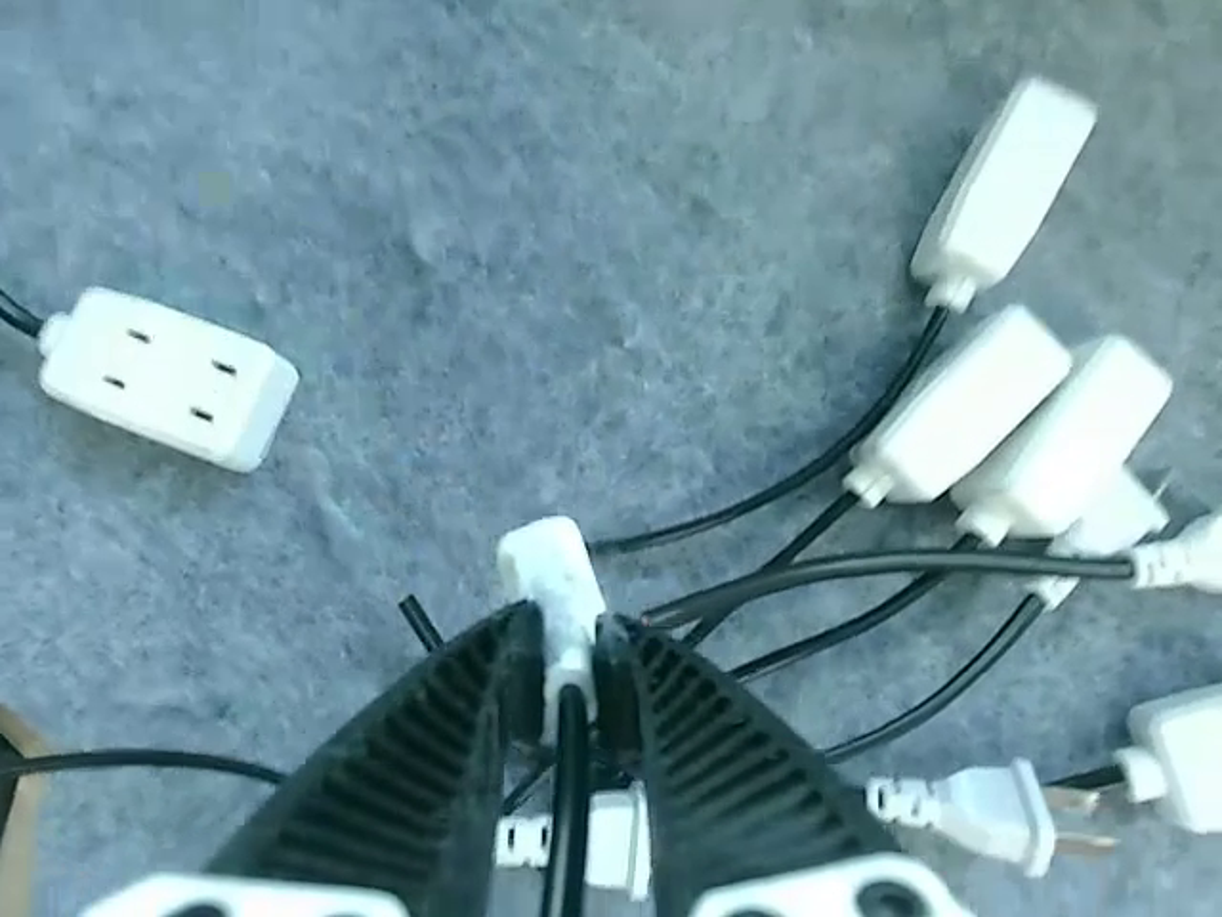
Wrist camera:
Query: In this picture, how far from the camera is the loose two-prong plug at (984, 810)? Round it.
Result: 7 in.
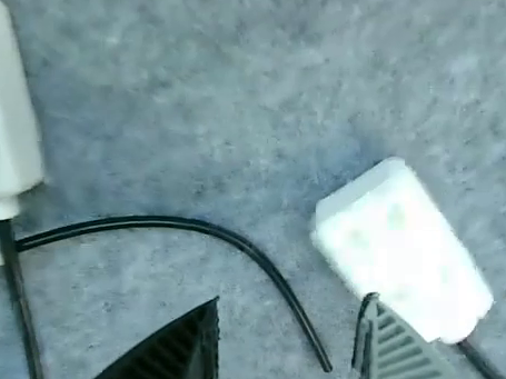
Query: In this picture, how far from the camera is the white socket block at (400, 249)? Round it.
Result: 5 in.
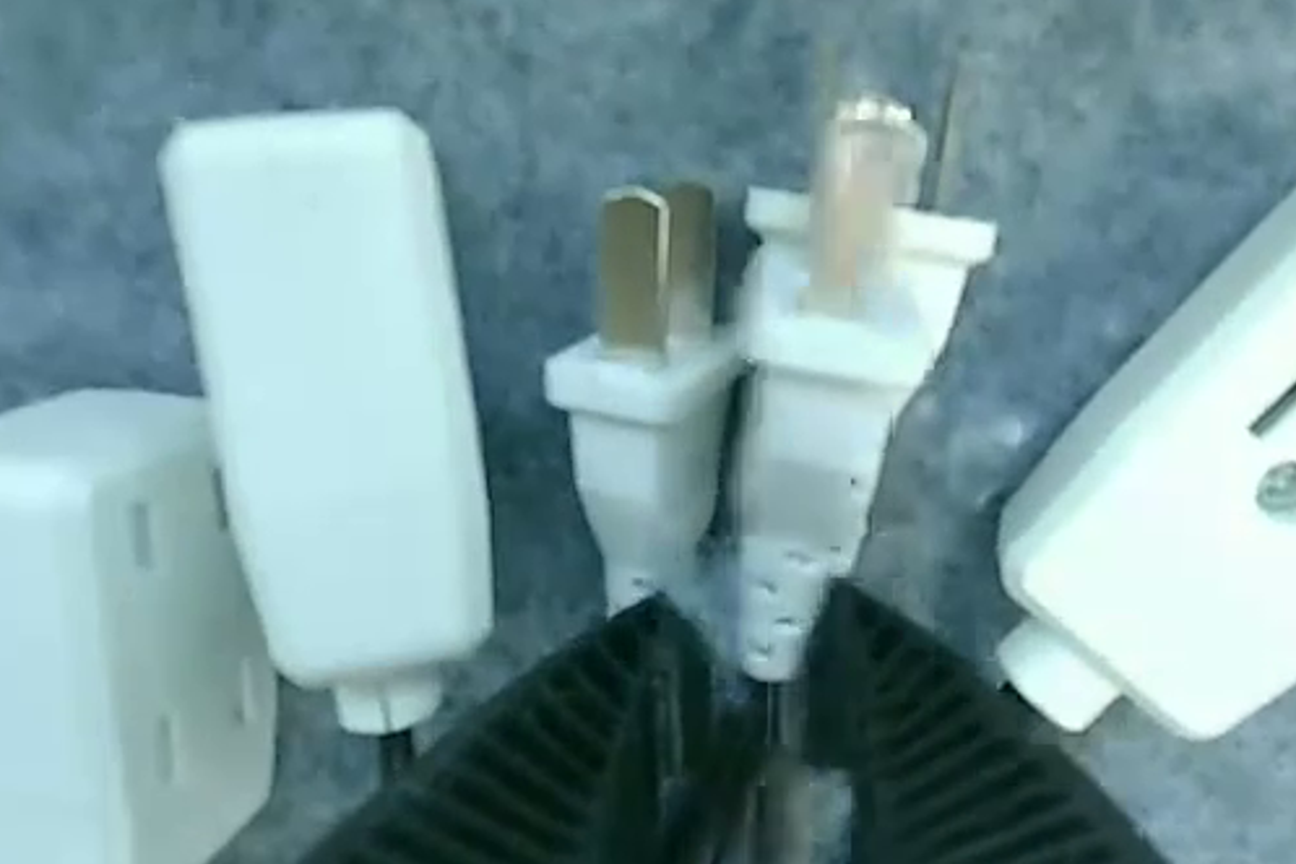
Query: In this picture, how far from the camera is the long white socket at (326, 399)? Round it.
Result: 4 in.
